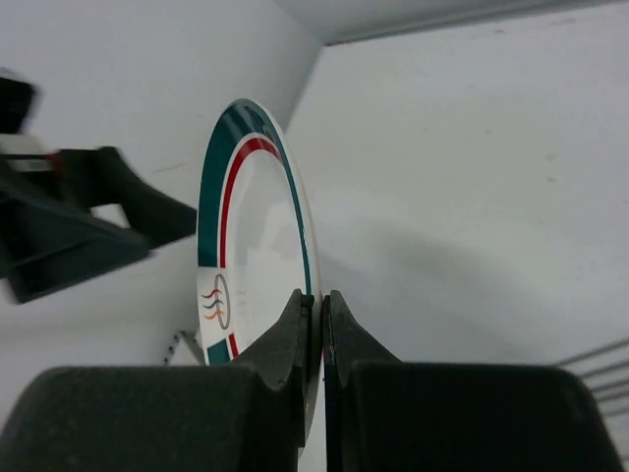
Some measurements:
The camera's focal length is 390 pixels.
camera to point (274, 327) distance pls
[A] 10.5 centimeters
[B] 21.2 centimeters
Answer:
A
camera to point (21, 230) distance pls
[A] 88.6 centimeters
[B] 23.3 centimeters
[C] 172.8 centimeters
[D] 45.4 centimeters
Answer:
B
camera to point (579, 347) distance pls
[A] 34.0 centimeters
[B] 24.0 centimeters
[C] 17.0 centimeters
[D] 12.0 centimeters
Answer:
A
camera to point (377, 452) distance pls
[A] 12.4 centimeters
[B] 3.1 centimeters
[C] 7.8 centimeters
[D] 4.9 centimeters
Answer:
B
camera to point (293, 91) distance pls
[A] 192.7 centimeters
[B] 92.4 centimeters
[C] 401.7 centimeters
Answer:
B
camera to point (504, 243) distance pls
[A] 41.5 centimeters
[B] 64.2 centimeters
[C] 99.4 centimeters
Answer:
A
